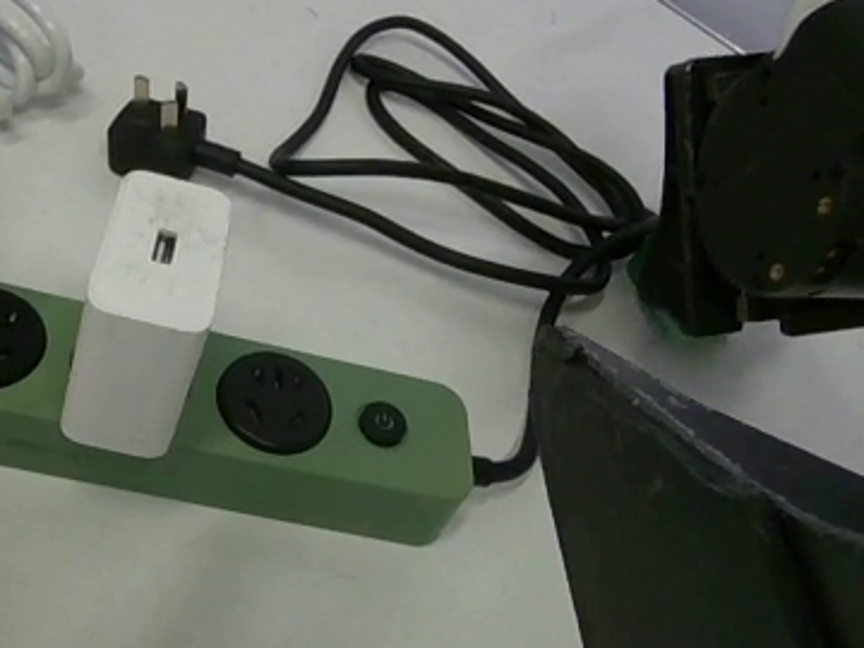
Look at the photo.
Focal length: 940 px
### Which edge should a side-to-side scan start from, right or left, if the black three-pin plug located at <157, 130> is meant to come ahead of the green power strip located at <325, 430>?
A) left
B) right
A)

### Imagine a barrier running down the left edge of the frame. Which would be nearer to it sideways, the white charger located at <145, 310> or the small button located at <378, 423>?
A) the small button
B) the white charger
B)

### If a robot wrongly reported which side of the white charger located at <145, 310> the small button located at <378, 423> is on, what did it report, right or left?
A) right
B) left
B)

